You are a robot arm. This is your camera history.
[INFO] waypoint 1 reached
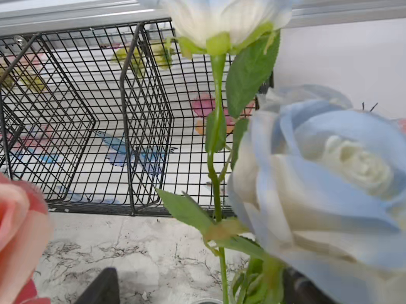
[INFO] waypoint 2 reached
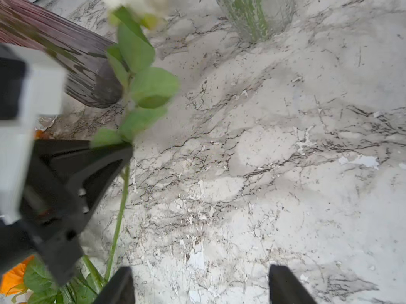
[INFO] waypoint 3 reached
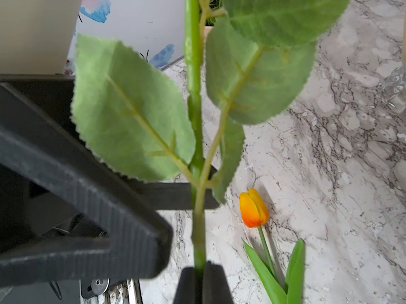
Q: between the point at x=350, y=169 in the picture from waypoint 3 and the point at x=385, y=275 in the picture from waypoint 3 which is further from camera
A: The point at x=350, y=169 in the picture from waypoint 3, by depth.
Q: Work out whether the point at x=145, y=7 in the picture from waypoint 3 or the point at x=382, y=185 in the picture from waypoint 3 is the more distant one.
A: The point at x=145, y=7 in the picture from waypoint 3 sits farther back.
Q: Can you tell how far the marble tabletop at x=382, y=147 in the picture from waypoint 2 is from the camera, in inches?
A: Approximately 9.8 in.
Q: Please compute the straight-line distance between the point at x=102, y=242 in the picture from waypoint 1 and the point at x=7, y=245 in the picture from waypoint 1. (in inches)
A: It comes to 18.5 in.
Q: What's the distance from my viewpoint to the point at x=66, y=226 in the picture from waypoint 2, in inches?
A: Its depth is about 6.3 in.
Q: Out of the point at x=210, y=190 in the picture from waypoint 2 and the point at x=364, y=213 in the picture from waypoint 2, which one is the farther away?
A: The point at x=210, y=190 in the picture from waypoint 2, I'd say.
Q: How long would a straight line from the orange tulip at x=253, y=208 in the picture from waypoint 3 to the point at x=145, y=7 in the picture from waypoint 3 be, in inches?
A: Close to 16.6 in.
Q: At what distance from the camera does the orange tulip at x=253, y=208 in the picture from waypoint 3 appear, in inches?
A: 12.8 in from the camera.
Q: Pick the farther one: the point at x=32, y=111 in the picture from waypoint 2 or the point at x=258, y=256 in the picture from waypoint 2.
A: The point at x=258, y=256 in the picture from waypoint 2, it's more distant.
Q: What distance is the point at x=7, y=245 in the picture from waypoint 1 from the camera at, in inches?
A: Looks like 4.0 in.
